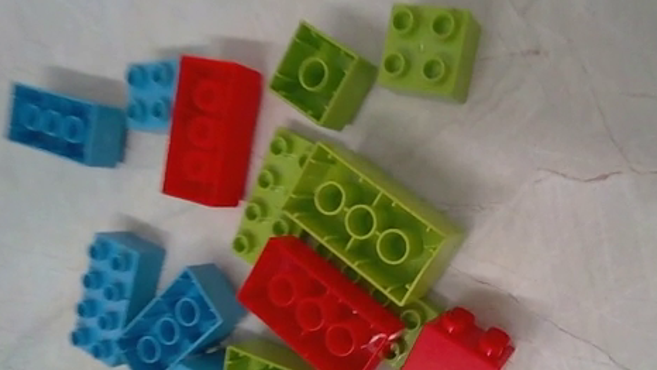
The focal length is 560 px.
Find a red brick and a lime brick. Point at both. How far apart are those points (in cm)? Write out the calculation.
Red brick: at (319, 314), depth ≈ 22.3 cm
Lime brick: at (370, 221), depth ≈ 21.7 cm
Gap across the image ≈ 4.2 cm
Depth gap = 22.3 - 21.7 = 0.6 cm
Distance = √(gap across the image² + depth gap²) = √(4.2² + 0.6²) = 4.2 cm
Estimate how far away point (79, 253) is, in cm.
31.4
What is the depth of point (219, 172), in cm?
24.5
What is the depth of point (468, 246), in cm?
22.7
